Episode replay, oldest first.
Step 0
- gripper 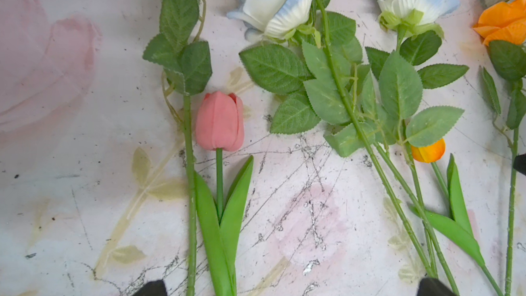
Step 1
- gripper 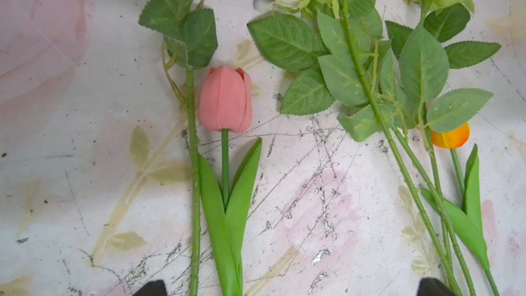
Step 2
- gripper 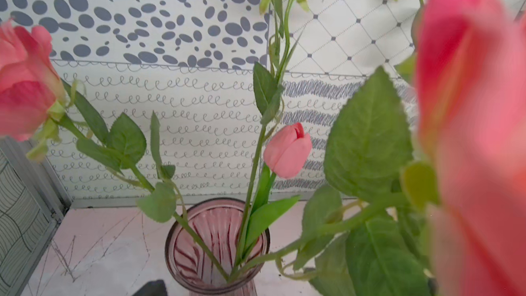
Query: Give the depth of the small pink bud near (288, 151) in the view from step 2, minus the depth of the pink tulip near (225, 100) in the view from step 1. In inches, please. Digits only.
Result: 2.0
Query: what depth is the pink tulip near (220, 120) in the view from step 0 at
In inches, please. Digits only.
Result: 7.6
